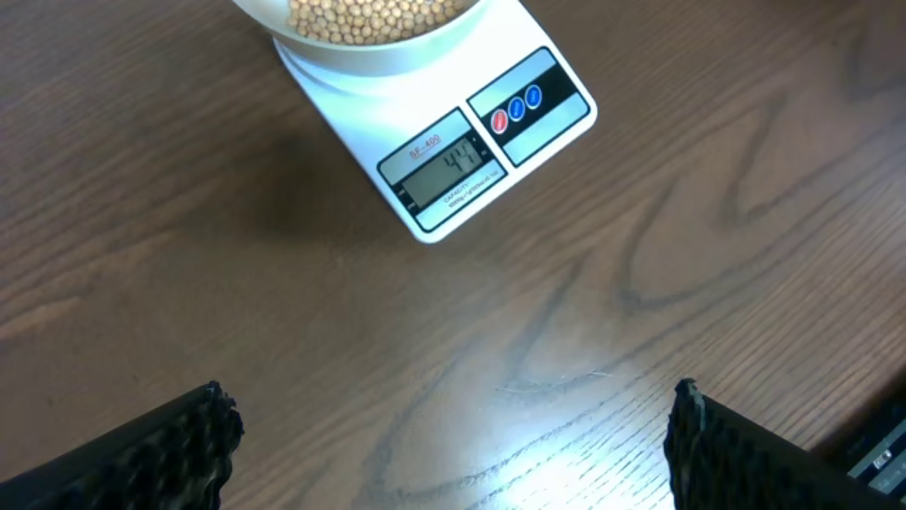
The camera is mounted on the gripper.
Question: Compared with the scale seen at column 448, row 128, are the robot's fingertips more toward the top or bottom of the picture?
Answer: bottom

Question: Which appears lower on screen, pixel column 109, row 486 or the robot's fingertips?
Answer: pixel column 109, row 486

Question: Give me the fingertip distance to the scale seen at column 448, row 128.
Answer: 0.233 m

